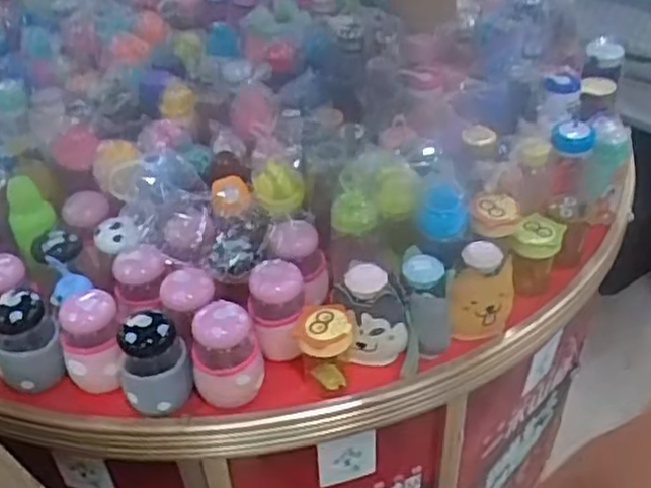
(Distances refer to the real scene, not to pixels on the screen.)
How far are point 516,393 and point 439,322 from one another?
0.321 metres

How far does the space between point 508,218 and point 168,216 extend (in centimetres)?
48.8

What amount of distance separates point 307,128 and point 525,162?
1.110 feet

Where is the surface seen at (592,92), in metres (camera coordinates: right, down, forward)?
(0.462, -0.261, 1.234)

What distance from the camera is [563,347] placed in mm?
1291

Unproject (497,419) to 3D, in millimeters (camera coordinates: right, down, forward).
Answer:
(292, 298, 1214)

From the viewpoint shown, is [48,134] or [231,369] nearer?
[231,369]

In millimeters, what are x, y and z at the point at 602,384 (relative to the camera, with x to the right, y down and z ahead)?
(728, 368, 1876)

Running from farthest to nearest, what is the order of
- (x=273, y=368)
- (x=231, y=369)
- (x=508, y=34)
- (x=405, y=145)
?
1. (x=508, y=34)
2. (x=405, y=145)
3. (x=273, y=368)
4. (x=231, y=369)

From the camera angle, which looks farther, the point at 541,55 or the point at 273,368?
the point at 541,55

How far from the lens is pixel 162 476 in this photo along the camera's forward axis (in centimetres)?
106.4

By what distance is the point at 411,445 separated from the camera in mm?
1057

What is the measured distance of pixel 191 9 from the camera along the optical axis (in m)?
1.497

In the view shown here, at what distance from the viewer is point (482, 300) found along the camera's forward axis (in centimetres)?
98.5

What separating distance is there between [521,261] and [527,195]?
10.1 centimetres

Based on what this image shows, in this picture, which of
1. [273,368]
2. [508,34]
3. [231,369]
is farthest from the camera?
[508,34]

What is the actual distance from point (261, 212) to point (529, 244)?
38.8 centimetres

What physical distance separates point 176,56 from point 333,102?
0.430m

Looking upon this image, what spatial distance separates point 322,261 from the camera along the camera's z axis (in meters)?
1.080

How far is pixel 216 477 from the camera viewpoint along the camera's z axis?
1.032 meters

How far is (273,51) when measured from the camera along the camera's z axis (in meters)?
1.311

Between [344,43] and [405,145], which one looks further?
[344,43]

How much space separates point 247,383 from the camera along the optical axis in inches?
36.54
